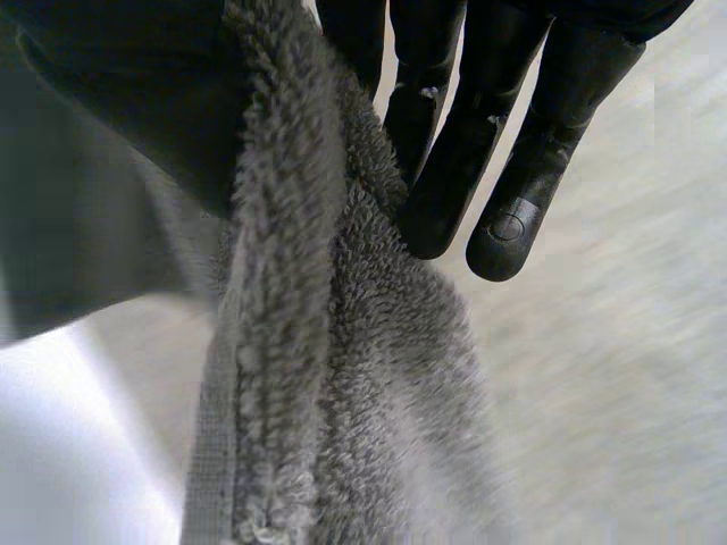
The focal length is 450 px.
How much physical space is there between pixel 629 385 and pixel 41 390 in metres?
0.73

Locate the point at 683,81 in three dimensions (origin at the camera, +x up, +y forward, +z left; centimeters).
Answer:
(26.4, 62.4, -45.6)

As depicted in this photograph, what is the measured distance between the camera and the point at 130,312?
655mm

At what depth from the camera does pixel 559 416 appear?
533 mm

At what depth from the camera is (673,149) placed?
1.976 ft

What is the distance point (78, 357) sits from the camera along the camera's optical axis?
25.52 inches

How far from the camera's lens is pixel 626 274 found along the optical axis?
0.57 meters

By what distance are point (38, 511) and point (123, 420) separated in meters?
0.17

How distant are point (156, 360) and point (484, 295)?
0.46m

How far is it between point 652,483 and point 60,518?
25.21 inches

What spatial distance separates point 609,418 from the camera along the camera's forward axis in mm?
525

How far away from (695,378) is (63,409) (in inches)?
30.76

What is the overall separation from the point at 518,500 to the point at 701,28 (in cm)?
69.9

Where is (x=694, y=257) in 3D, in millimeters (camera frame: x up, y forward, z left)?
(15, 565, -427)

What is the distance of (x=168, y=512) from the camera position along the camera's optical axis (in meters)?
0.57

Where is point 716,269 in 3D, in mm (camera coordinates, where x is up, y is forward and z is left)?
(-1, 556, -448)

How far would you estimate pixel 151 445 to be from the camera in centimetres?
59.6

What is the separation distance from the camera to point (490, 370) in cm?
56.1
